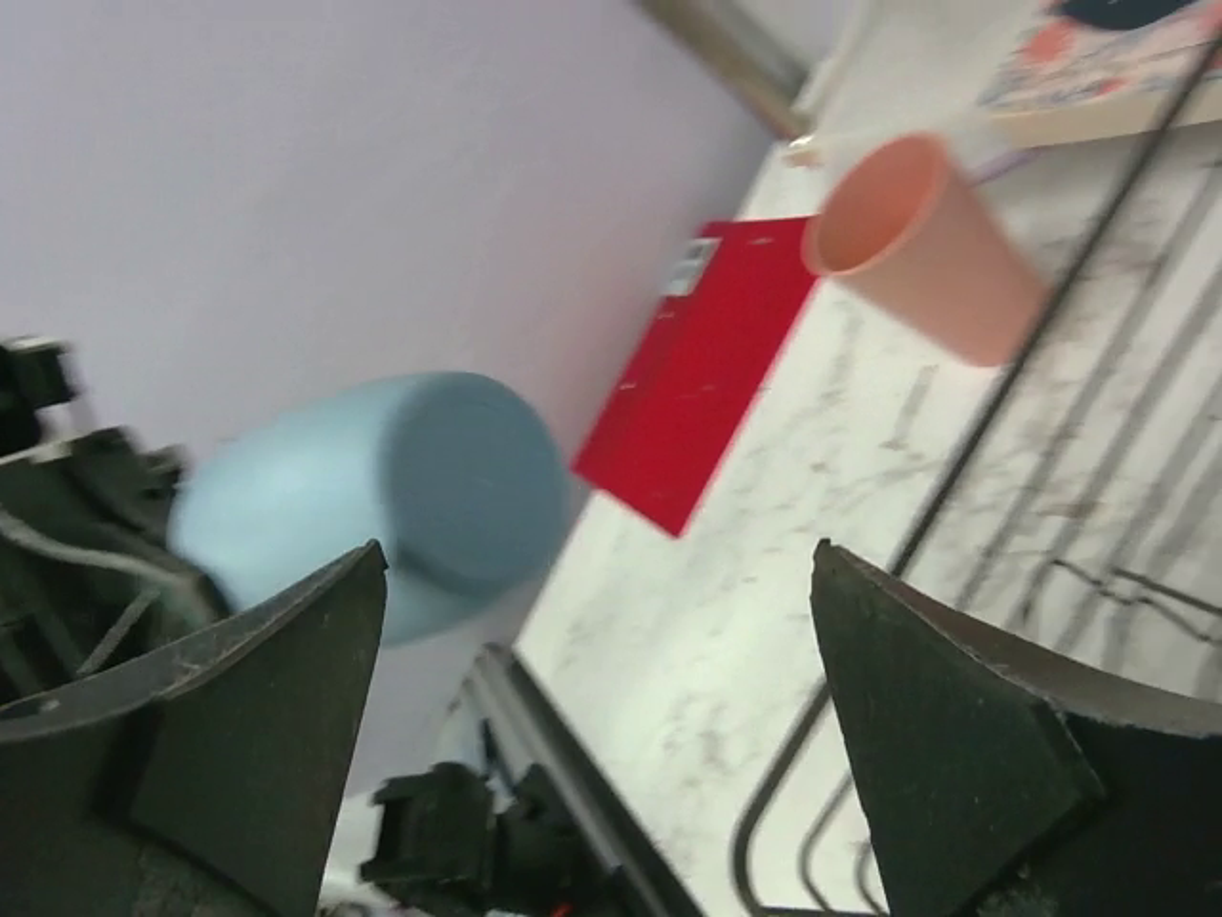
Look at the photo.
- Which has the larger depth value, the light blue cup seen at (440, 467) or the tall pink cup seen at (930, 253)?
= tall pink cup
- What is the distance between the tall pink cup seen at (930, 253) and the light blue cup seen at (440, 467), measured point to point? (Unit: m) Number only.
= 0.300
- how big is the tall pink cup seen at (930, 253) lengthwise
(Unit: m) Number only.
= 0.131
